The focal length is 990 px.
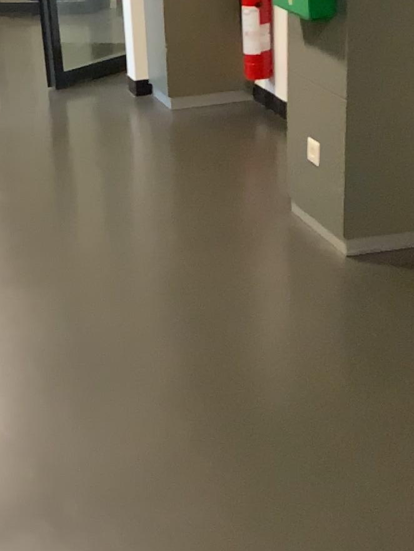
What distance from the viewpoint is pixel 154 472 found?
2465 millimetres

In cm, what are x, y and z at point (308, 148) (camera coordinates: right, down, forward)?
(38, -47, 371)

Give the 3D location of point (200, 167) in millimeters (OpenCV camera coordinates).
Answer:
(-28, -485, 4459)

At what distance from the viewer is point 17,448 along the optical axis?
2.57 meters

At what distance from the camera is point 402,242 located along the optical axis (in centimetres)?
357

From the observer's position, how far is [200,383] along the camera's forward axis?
9.30 ft

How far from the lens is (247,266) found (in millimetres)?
3522

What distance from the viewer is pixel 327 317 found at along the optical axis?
316 centimetres

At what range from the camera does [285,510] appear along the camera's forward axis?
232 cm

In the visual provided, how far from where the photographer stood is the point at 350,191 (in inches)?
136

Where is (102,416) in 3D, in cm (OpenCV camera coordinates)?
(-28, 38, 270)

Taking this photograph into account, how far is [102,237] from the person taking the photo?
380 cm
